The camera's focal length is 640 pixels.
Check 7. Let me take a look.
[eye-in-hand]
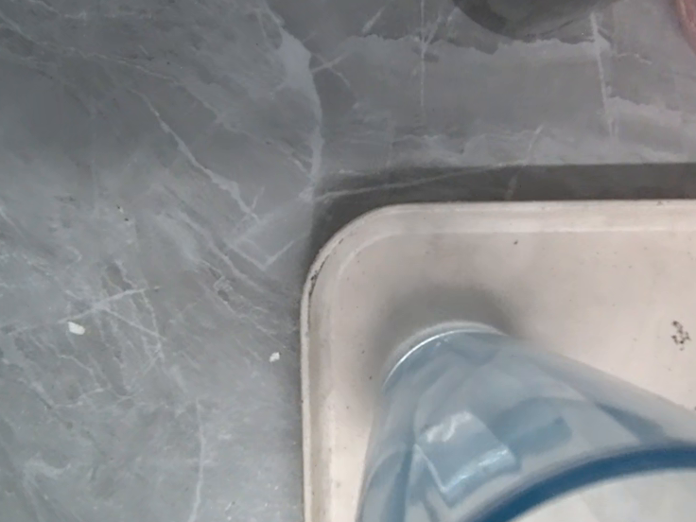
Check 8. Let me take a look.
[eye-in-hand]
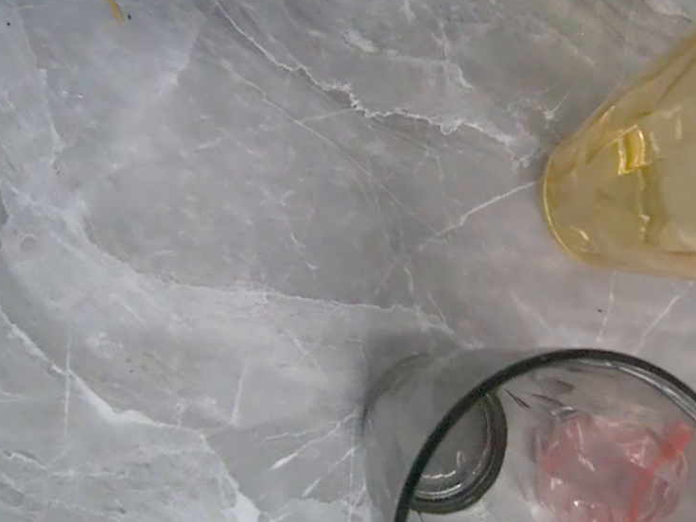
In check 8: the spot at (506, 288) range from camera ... 0.278 m
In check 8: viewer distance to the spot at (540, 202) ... 0.283 m
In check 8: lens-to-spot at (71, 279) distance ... 0.261 m
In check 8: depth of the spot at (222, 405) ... 0.264 m
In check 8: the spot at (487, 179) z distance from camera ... 0.280 m
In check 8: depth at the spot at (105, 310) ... 0.262 m
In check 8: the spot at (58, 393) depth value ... 0.258 m
